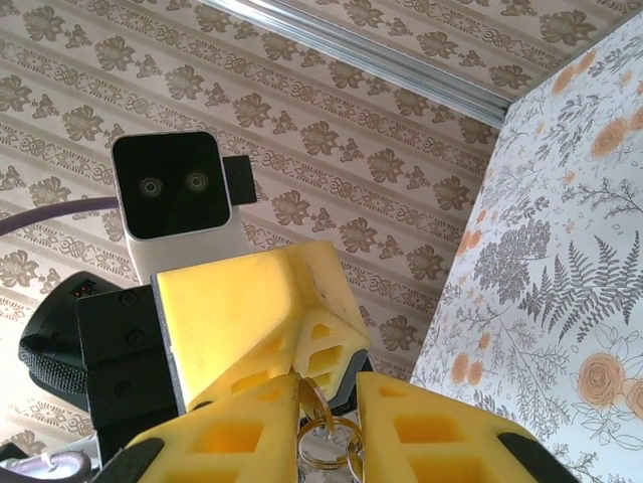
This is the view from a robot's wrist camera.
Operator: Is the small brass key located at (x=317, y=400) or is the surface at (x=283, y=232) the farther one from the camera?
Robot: The surface at (x=283, y=232)
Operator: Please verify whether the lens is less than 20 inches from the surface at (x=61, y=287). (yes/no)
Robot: Yes
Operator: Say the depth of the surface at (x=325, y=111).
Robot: 29.2 inches
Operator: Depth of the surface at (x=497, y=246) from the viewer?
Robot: 20.6 inches
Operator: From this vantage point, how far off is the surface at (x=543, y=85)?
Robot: 22.7 inches
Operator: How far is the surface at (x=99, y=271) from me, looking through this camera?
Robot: 27.6 inches
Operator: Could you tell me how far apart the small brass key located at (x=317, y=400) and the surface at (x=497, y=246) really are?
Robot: 19.1 inches
